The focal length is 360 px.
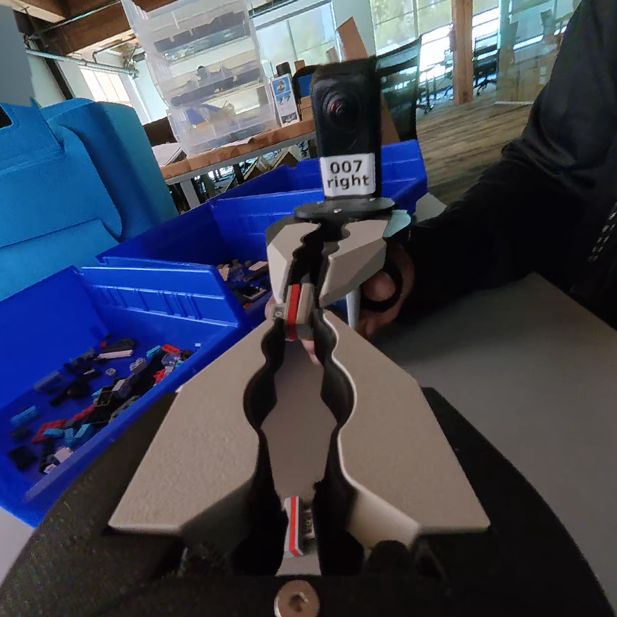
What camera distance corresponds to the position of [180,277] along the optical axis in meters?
0.344

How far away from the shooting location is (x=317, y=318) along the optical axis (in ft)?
0.428

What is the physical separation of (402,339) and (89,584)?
12.21 inches

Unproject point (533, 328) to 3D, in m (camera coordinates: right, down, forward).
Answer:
(0.185, 0.021, 0.306)

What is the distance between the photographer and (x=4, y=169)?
0.481 metres

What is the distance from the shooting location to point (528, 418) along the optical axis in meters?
0.228

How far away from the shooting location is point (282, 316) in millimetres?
151

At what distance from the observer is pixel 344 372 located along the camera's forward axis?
9.9cm

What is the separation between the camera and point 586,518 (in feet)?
0.553

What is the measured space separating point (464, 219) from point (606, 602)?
352 millimetres

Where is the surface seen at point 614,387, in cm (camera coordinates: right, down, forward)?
(19.6, 5.3, 23.5)

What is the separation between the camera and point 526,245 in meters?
0.365

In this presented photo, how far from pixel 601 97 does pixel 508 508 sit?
343 millimetres

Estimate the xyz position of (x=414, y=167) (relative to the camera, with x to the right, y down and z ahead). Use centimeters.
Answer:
(16.3, -20.6, 60.3)

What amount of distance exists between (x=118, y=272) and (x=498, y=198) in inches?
15.50

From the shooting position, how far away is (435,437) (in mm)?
79
